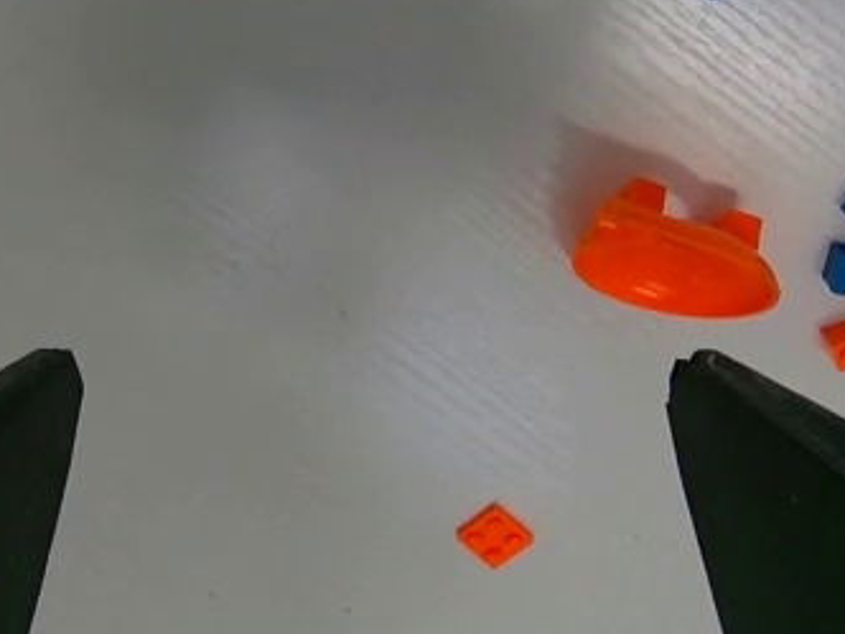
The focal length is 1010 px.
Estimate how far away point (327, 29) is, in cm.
23.1
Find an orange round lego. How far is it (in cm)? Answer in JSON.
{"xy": [703, 271], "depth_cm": 22.8}
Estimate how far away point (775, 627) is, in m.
0.110
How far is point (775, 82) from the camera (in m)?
0.229
